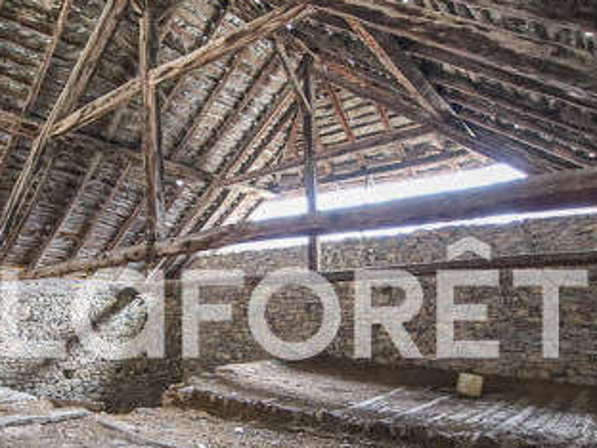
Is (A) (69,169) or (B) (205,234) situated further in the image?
(A) (69,169)

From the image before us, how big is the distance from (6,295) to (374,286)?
657cm

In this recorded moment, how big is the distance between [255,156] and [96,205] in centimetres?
293

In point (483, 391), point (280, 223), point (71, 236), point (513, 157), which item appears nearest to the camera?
point (280, 223)

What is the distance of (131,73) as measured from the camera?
7013 millimetres

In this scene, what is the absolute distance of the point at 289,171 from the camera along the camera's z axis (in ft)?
31.8

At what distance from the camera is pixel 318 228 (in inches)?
167

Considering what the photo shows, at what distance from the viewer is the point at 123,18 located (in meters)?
6.28

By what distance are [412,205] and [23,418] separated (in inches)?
175

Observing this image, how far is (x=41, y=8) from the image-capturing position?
5712 millimetres

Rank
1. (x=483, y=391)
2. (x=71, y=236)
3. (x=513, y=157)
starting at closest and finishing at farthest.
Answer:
(x=513, y=157)
(x=483, y=391)
(x=71, y=236)

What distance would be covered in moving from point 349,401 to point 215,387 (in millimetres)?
1732

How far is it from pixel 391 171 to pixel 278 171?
194 cm

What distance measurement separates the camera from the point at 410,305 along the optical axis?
8058mm

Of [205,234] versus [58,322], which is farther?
[58,322]

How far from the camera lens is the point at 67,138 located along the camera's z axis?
22.8 ft

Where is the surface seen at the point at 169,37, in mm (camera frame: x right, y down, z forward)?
(-1787, -2301, 6709)

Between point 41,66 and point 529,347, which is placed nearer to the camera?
point 41,66

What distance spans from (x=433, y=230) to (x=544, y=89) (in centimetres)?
435

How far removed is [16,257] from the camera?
26.7ft

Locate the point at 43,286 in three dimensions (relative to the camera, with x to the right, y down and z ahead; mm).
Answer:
(-4918, 1205, 8577)

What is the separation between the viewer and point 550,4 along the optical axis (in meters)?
2.95

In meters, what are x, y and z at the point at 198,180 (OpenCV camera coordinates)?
(-1.90, -0.66, 8.80)
